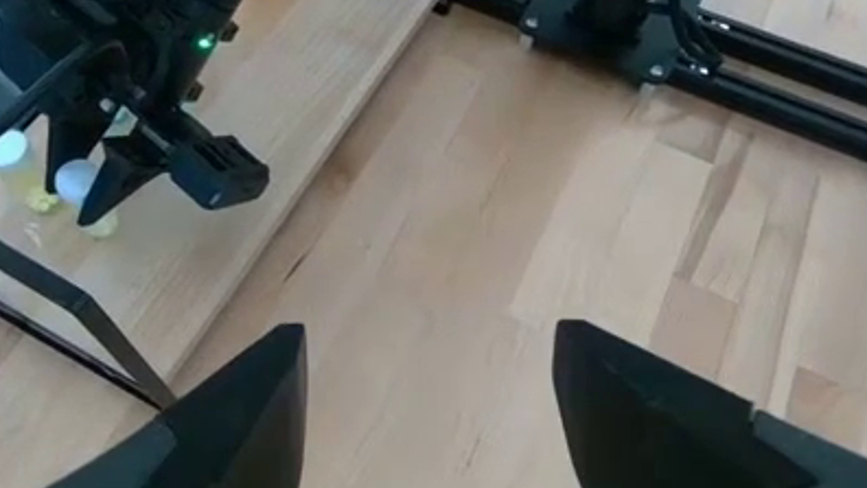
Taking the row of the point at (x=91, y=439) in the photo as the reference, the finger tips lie above it.
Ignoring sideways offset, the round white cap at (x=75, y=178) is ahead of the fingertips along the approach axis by 302 mm.
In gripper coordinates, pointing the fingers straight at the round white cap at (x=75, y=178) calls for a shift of 184 mm to the left and 55 mm down.
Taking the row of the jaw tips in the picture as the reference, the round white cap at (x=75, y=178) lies above it.
